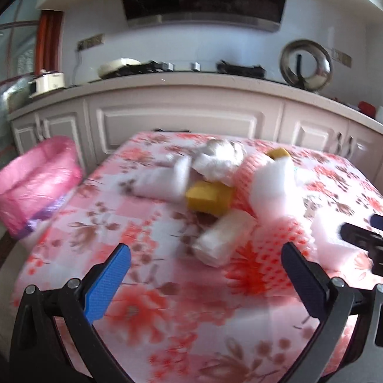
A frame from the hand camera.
If I'm looking through this camera, how far away is the point at x=302, y=100 (mm)? 444 millimeters
Judging from the image, how far is the white wrapped roll located at x=224, y=238 from the point at x=302, y=100 (mm)? 523 millimeters
Can you tell how far the yellow sponge located at x=207, y=198 is from the camera (mm)? 251 millimeters
